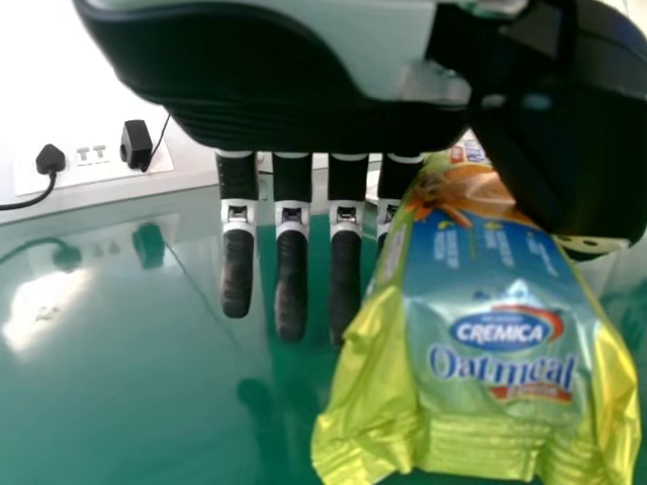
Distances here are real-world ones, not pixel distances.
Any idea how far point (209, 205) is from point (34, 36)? around 13.0 inches
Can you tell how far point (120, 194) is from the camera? around 17.3 inches
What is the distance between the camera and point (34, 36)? around 15.2 inches
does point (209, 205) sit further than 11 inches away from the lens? yes
